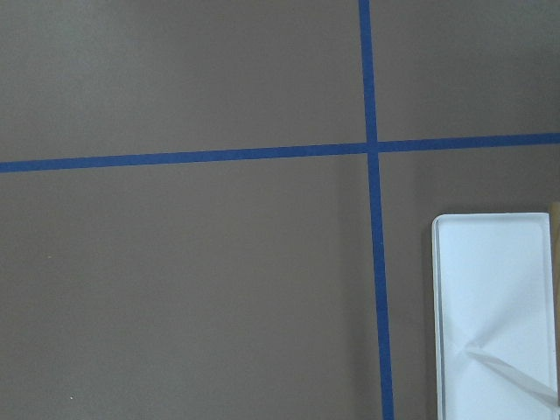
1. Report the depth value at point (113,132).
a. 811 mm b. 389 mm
b.
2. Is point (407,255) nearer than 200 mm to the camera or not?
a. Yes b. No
b.
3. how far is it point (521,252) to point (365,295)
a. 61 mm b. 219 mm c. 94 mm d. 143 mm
d.
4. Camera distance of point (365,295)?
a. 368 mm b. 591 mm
a.
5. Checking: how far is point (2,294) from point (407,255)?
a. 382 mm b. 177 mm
a.
